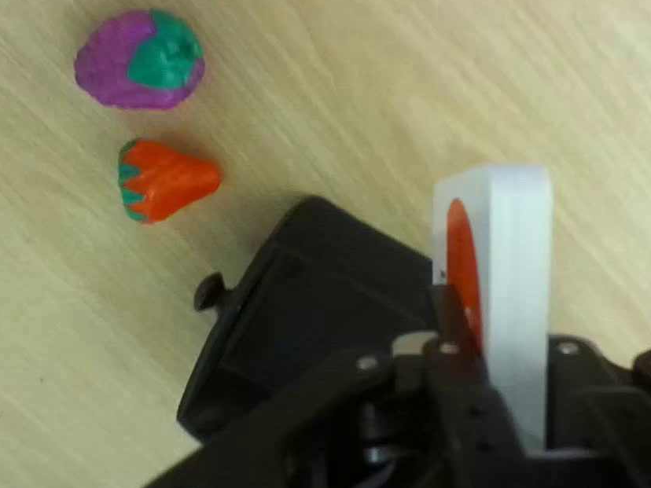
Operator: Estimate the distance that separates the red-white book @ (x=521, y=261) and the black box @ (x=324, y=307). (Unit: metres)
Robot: 0.236 metres
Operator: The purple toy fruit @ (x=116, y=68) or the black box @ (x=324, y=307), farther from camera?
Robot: the black box
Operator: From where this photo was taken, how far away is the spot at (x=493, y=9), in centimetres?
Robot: 26.2 centimetres
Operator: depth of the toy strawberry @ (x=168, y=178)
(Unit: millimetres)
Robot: 304 millimetres
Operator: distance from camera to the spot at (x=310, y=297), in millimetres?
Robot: 344 millimetres
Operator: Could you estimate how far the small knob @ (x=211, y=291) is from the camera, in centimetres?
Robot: 33.8 centimetres
